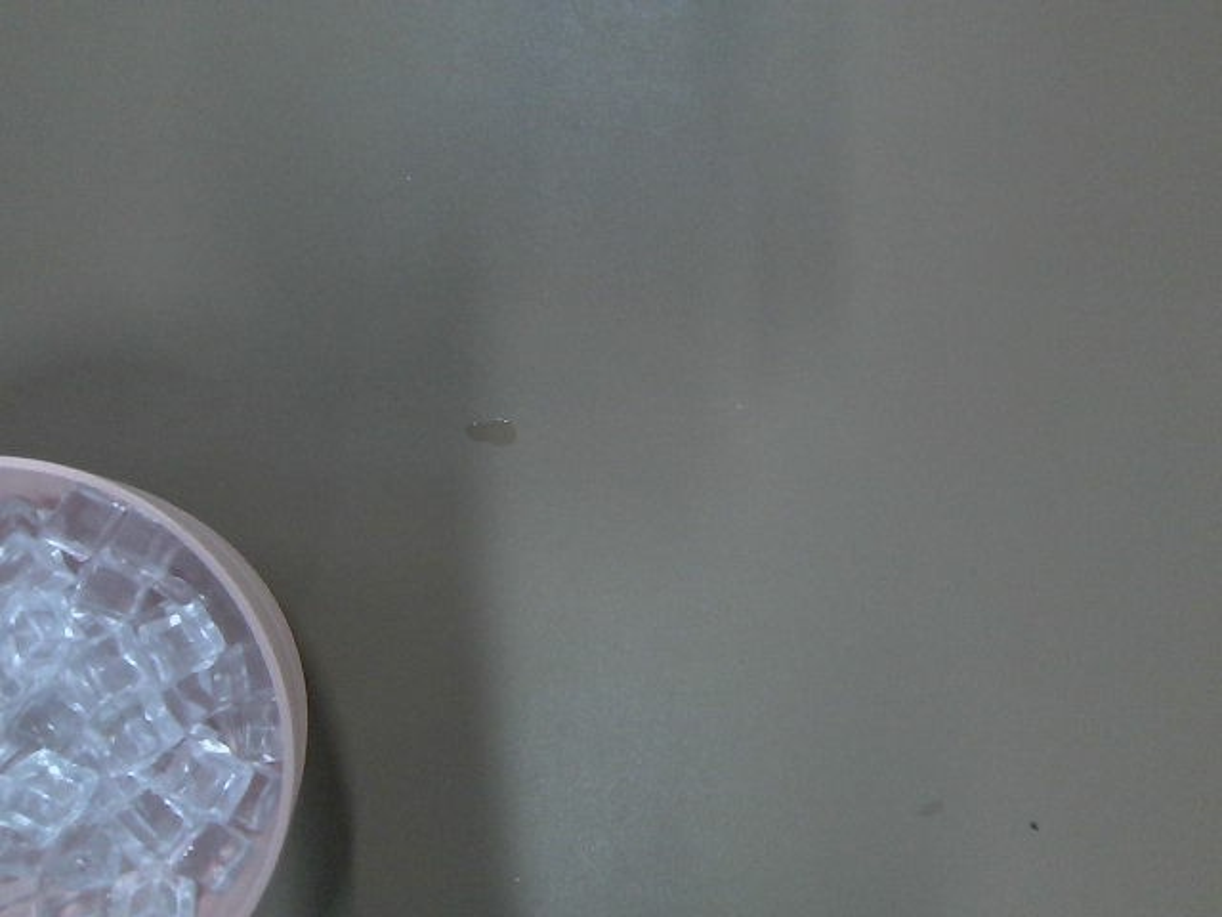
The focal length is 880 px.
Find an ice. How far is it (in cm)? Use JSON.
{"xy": [214, 858], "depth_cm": 33.5}
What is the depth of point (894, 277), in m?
0.389
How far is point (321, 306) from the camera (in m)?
0.385
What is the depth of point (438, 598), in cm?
38.7
